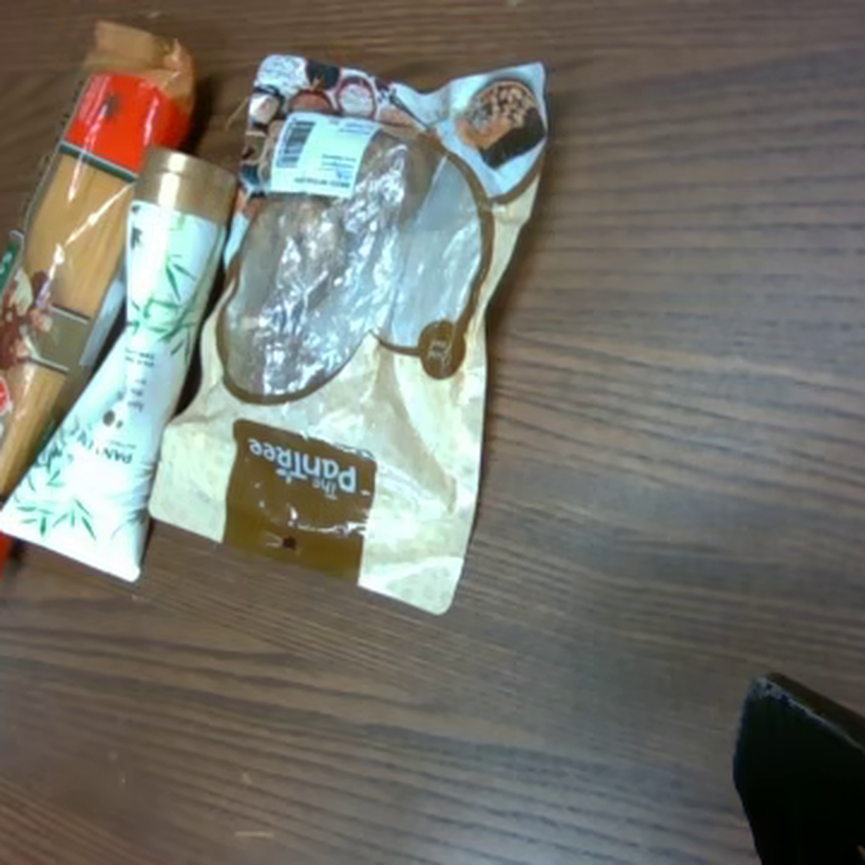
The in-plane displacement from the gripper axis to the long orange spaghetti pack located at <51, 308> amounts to 0.141 m left and 0.027 m down.
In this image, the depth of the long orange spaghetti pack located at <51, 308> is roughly 0.357 m.
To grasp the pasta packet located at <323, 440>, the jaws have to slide left.
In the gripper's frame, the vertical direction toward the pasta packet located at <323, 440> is down.
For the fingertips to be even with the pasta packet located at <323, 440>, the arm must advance 0.238 m.
